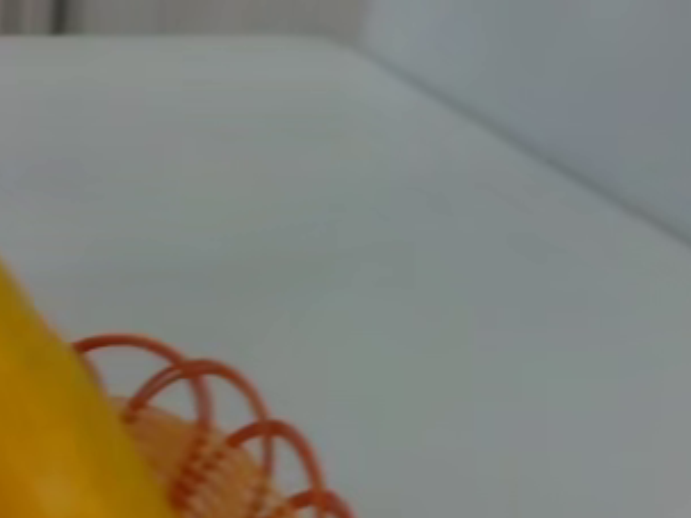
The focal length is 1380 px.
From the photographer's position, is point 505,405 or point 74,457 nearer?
point 74,457

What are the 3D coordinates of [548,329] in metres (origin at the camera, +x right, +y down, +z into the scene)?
(0.078, 0.027, 0.542)

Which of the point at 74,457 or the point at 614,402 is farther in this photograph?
the point at 614,402

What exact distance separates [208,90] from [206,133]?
76 mm

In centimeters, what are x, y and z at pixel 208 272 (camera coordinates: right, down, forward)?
(-5.4, 0.5, 54.5)

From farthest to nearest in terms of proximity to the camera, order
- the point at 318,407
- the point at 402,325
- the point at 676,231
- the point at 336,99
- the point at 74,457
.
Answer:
the point at 336,99 → the point at 676,231 → the point at 402,325 → the point at 318,407 → the point at 74,457

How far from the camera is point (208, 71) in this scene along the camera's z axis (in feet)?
2.65

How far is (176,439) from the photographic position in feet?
1.20

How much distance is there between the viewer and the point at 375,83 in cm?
83.6

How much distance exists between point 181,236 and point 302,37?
37.2 cm

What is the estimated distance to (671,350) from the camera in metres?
0.54

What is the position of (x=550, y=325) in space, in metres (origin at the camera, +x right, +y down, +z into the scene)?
(0.079, 0.026, 0.547)

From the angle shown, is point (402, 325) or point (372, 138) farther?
point (372, 138)

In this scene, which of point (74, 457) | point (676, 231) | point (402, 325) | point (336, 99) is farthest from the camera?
point (336, 99)

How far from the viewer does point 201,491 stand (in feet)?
1.16

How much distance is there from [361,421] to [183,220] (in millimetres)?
173

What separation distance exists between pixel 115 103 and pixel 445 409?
0.33 metres

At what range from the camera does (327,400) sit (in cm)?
46.2

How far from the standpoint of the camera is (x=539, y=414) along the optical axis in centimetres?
47.7

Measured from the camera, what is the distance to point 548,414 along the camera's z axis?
47.8 cm

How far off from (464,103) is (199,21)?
47.1cm

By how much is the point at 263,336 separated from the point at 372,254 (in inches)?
4.01

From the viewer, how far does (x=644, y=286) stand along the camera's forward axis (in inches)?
23.47
